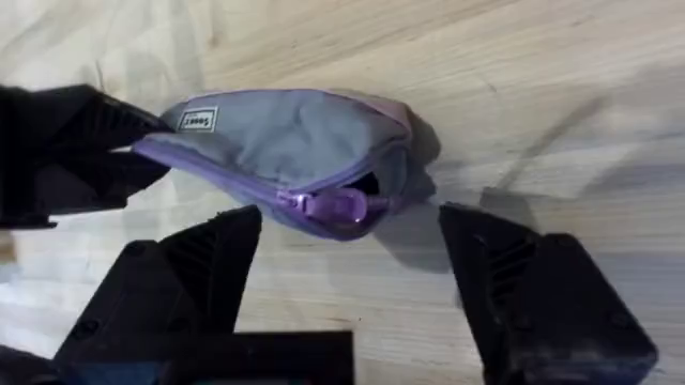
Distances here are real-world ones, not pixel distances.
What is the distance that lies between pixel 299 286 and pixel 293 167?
141mm

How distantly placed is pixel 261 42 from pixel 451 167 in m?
0.190

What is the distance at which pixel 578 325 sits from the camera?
0.341 ft

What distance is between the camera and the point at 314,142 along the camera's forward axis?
236mm

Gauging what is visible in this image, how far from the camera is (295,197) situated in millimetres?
215

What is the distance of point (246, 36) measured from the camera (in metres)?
0.333

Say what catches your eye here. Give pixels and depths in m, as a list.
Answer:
- bag (289, 139): 0.246 m

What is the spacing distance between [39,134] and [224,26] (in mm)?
167

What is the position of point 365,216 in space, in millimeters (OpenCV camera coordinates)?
(10, 17, 217)

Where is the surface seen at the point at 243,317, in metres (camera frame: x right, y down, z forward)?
(-0.100, 0.126, 0.378)

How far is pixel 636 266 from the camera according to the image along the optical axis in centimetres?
20.6

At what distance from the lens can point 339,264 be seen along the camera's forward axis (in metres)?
0.309

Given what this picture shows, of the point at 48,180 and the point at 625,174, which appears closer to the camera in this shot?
the point at 625,174

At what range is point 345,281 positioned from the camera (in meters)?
0.308

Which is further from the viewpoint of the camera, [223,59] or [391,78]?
[223,59]

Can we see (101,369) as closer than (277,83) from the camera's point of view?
Yes

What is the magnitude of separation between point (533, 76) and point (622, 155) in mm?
63

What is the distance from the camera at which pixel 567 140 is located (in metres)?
0.217
